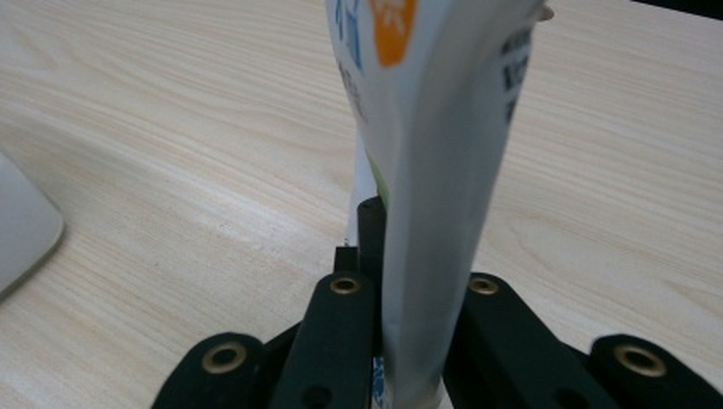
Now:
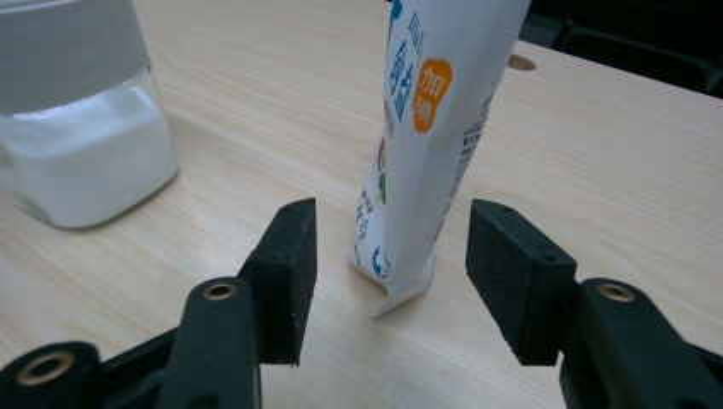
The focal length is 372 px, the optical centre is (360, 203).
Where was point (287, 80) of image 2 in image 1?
[231, 67]
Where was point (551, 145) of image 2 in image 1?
[583, 130]
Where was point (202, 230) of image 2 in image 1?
[93, 332]
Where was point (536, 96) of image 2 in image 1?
[557, 57]
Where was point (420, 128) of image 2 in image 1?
moved
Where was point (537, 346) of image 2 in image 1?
on the gripper
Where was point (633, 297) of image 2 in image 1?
on the gripper
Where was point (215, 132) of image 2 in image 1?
[128, 158]
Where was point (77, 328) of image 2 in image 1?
out of view
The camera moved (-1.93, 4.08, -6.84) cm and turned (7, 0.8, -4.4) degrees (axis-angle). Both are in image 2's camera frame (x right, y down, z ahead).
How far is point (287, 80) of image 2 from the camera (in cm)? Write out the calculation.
Same point in image 1: (231, 67)
Lens distortion: small
Without the rotation = (231, 67) rotated by (-7, -0.8, 4.4) degrees = (239, 107)
Shift in x = 239 - 287 = -48 px
Pixels from centre = 239 - 360 = -121 px
Depth = (focal length * move right - pixels from centre * move ahead) / shift = (372 * (-1.93) - (-121) * (-6.84)) / (-48) = (-717.96 - 827.64) / (-48) = -1545.6 / (-48) = 32.2 cm
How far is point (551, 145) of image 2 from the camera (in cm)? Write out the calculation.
Same point in image 1: (583, 130)
Lens distortion: small
Without the rotation = (583, 130) rotated by (-7, -0.8, 4.4) degrees = (576, 193)
Shift in y = 193 - 145 = 48 px
Pixels from centre = 193 - 203 = -10 px
Depth = (focal length * move down - pixels from centre * move ahead) / shift = (372 * 4.08 - (-10) * (-6.84)) / 48 = (1517.76 - 68.4) / 48 = 1449.36 / 48 = 30.2 cm
